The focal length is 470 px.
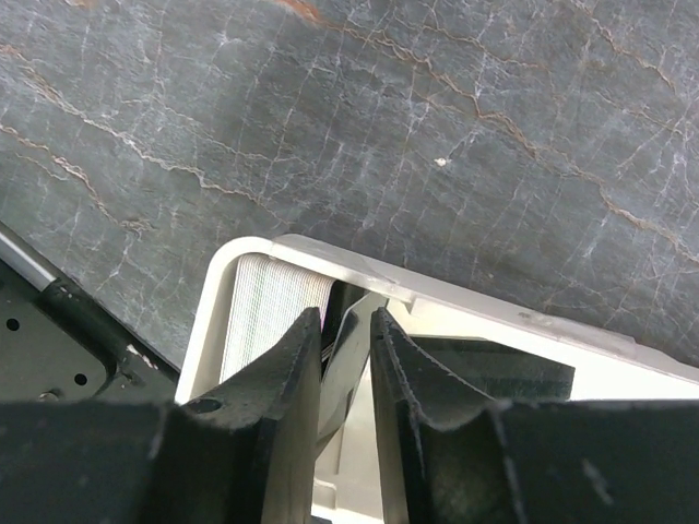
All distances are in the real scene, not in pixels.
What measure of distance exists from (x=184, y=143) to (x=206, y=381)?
106mm

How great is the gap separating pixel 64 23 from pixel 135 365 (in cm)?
15.8

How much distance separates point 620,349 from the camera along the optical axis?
19.1 cm

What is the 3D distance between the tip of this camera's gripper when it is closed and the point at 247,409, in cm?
7.9

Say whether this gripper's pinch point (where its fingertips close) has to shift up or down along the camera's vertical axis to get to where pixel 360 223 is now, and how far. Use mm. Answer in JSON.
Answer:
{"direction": "up", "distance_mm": 35}

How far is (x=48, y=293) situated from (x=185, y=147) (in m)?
0.10

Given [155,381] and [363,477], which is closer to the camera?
[363,477]

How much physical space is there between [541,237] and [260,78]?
14.6 cm

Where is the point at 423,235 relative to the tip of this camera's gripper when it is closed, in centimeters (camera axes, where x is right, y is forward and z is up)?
(3.5, 6.9, 3.0)

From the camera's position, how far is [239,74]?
205mm

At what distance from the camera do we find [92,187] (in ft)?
0.71

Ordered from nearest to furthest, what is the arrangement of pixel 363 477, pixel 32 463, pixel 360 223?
1. pixel 32 463
2. pixel 363 477
3. pixel 360 223

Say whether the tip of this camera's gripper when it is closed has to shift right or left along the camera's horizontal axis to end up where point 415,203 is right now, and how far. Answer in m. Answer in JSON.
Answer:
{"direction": "right", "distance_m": 0.031}

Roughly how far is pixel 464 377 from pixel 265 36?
18.0 centimetres

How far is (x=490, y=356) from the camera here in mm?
225

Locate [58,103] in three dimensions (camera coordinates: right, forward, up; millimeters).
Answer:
(-130, 209, 71)

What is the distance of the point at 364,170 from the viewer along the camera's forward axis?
0.21 m

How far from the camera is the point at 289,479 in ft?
0.23

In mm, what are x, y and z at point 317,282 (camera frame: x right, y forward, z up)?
(-11, 165, -7)

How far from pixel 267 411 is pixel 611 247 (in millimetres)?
202

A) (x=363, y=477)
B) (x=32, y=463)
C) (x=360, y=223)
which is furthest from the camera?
(x=360, y=223)

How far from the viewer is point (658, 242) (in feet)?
0.71

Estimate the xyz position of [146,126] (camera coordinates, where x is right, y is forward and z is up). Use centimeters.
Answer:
(-9.1, 21.0, 6.1)

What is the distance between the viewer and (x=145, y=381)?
0.775ft

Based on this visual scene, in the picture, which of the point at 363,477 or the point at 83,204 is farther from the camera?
the point at 83,204

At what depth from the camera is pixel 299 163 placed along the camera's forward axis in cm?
21.3
